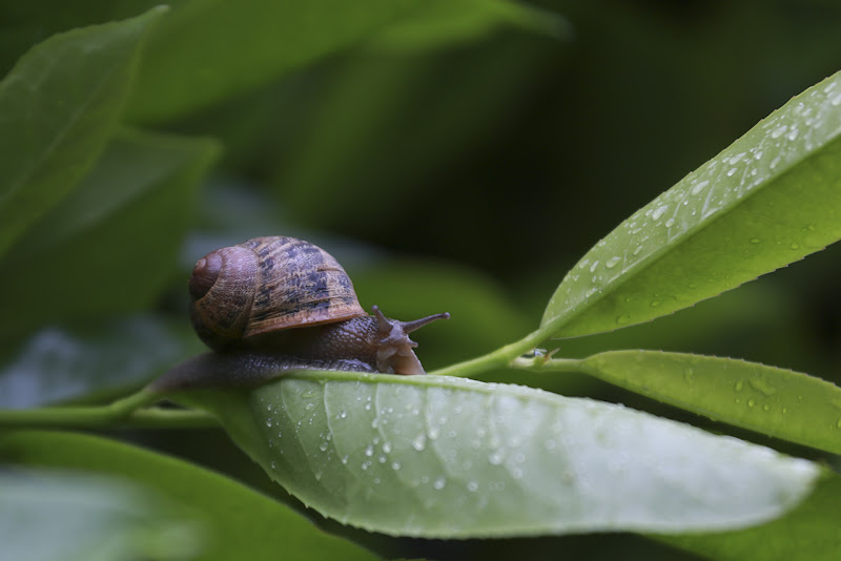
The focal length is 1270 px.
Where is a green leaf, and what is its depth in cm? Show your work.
Position in the image: (495, 456)
Edges: (175, 398), (805, 493)
Size in the image = √((805 - 175)² + (493 - 398)²) = 637 px
True size ≈ 10.8 cm
Distance from the camera = focal length · true size / size in the image = 1270 · 10.8 / 637 = 21.5 cm
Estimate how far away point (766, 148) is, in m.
0.233
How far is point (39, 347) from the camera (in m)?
0.319
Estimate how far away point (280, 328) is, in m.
0.303
